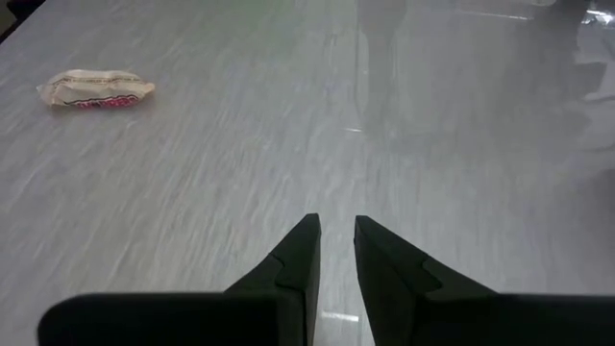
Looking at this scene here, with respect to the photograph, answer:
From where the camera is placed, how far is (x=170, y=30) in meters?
0.300

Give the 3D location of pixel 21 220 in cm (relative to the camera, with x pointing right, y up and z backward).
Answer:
(-17.9, -2.9, -19.3)

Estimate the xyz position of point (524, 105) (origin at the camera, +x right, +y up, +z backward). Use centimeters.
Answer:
(19.2, 6.2, -27.6)

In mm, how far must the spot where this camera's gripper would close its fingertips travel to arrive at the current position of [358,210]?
105

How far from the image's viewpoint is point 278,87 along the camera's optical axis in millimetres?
268

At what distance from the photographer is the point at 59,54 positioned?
27.2 cm

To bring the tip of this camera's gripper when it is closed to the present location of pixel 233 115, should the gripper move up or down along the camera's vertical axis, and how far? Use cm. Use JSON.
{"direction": "up", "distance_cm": 6.5}

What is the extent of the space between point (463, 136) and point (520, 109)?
0.070 m

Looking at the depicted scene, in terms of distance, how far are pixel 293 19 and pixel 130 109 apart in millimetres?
182

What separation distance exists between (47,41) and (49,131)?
4.35 inches

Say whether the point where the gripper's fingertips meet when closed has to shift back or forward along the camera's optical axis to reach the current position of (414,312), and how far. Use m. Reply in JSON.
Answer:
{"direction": "back", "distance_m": 0.048}

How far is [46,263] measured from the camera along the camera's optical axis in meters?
0.180

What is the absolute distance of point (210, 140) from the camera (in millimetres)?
234

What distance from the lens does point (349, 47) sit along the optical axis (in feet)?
0.994

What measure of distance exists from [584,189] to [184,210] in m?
0.290

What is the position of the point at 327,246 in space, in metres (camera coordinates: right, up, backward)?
(0.011, -0.045, -0.197)

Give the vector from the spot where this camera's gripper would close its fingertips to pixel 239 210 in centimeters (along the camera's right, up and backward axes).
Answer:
(-5.6, -0.5, -9.7)

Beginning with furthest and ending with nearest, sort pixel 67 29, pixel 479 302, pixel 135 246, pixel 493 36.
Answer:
1. pixel 493 36
2. pixel 67 29
3. pixel 135 246
4. pixel 479 302

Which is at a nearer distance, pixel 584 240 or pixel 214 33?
pixel 584 240

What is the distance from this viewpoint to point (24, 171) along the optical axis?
0.210 m

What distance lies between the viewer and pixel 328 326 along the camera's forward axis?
0.173 metres

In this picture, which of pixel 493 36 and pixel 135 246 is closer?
pixel 135 246

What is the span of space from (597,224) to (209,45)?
13.45 inches

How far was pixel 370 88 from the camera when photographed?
0.274 m

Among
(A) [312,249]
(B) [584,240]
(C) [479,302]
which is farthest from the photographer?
(B) [584,240]

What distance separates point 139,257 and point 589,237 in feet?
0.963

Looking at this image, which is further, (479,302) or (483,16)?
(483,16)
